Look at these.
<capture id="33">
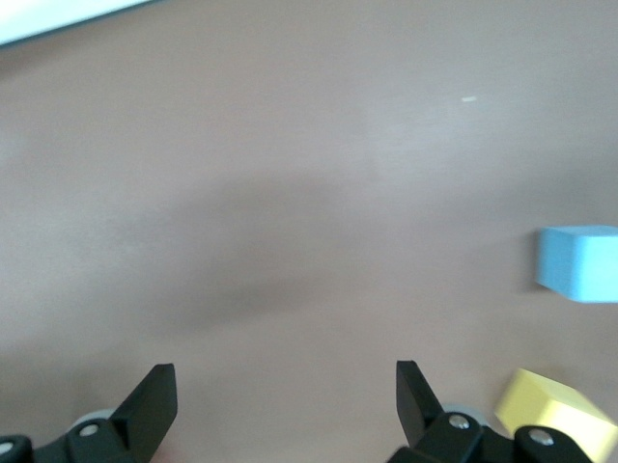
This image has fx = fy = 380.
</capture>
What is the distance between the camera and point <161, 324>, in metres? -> About 0.407 m
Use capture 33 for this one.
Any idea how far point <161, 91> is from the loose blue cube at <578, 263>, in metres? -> About 0.419 m
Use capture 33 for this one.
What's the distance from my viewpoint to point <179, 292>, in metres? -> About 0.401 m
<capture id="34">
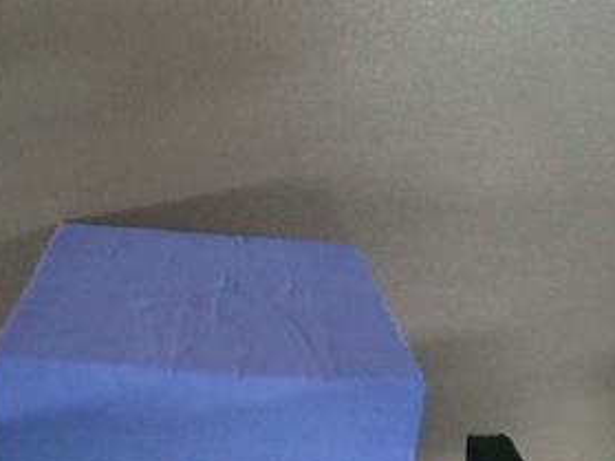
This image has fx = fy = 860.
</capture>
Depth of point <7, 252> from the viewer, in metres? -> About 0.168 m
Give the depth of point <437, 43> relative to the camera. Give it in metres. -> About 0.163 m
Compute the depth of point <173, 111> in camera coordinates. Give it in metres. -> About 0.162 m
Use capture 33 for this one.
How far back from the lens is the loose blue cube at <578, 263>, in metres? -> About 0.322 m
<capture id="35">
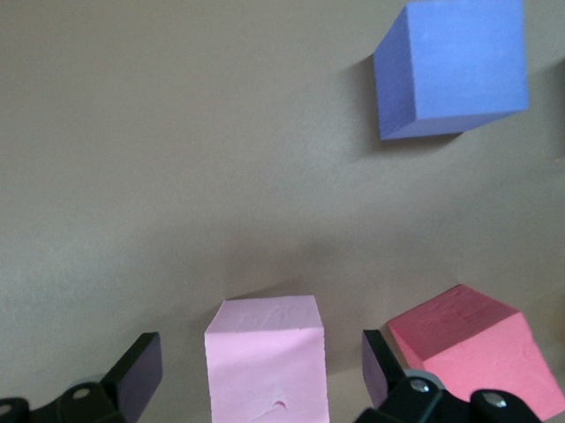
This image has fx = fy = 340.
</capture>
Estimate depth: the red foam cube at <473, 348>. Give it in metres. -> About 0.182 m
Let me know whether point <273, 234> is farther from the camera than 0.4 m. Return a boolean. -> False
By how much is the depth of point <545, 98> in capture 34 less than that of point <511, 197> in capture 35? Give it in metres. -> 0.068 m
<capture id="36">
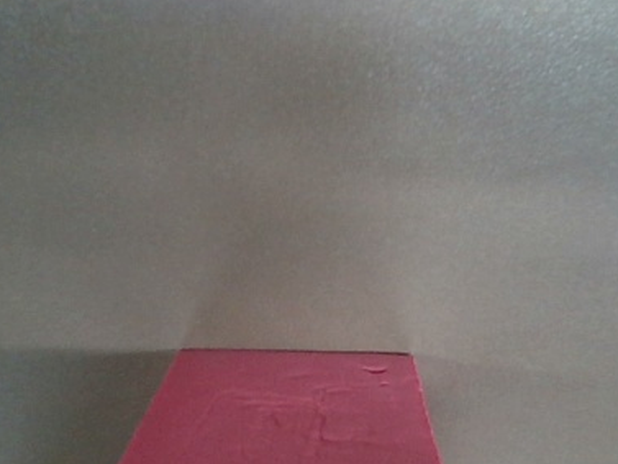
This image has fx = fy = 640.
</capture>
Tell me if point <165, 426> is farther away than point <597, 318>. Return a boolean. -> False
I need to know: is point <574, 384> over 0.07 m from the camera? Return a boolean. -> True
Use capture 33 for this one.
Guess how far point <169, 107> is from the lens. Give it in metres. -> About 0.371 m
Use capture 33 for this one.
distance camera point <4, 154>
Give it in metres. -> About 0.385 m
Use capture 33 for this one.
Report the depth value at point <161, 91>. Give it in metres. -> About 0.369 m
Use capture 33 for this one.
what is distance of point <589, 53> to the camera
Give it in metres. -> About 0.348 m
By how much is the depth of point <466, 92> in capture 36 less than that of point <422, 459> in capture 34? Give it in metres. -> 0.051 m
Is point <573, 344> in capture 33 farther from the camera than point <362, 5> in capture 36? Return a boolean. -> True
